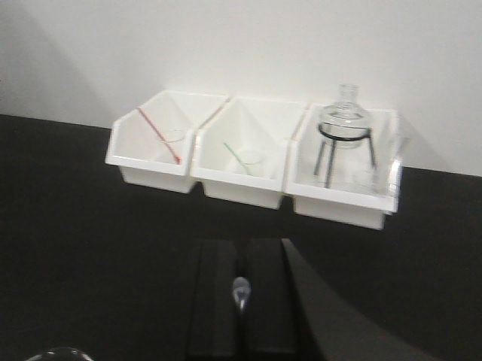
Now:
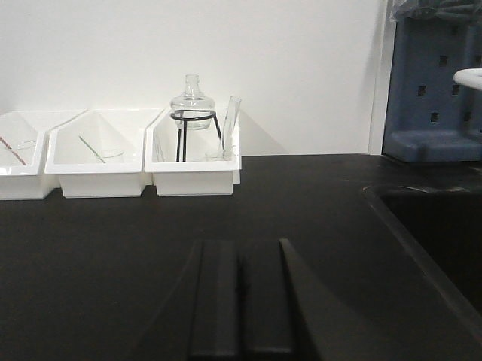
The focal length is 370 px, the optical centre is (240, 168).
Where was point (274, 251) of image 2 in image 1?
on the gripper
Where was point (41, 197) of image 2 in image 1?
[186, 191]
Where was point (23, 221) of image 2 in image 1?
[169, 221]
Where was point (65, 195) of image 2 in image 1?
[206, 194]
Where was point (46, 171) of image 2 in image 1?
[192, 174]
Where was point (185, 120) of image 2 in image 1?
[334, 139]
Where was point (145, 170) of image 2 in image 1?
[285, 191]
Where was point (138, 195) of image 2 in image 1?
[275, 208]
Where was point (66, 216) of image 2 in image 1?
[206, 224]
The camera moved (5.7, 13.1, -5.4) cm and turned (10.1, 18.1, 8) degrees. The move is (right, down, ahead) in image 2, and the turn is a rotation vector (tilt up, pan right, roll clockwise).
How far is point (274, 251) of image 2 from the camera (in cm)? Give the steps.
In image 1: it moves with the camera, so can't triangulate
Estimated depth ≈ 10.6 cm
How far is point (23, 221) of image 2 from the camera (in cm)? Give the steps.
In image 1: (169, 221)
Lens distortion: small
Corrected for the turn = (169, 221) rotated by (-10.1, -18.1, -8) degrees = (43, 322)
Shift in y = 322 − 221 = 101 px
Pixels from centre = 322 − 168 = 154 px
Depth = (focal length × move down − pixels from centre × move ahead) ÷ shift = (370 × 13.1 − 154 × (-5.4)) ÷ 101 = (4847 − (-831.6)) ÷ 101 = 5678.6 ÷ 101 = 56.2 cm
